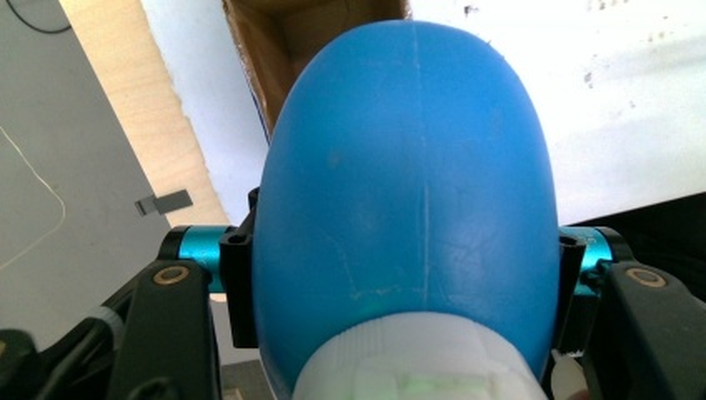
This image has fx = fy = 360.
How far from the camera would you say the surface at [503, 124] is in cm? A rough figure will do. Tell me briefly.
Maybe 7 centimetres.
Which one is closer up, the surface at [280, 287] or the surface at [49, 327]? Tell me briefly.
Closer: the surface at [280, 287]
Please tell me the depth of the surface at [39, 139] as seen from the camera. Report lengths in cm. A rough figure will do. Tell me briefly.
116 centimetres from the camera.
what's the real distance the surface at [307, 170] to the surface at [39, 139]
Report lengths in cm. A rough figure will do. Tell me briefly.
Approximately 150 centimetres.
Please estimate how far the surface at [503, 124] lies from the surface at [305, 222]. Report lengths in cm. A rough figure will do. Tell me briefly.
Around 4 centimetres.
distance from the surface at [49, 327] to the surface at [462, 257] in cm? A rough figure will do. Tell me briefly.
Around 191 centimetres, point to point.
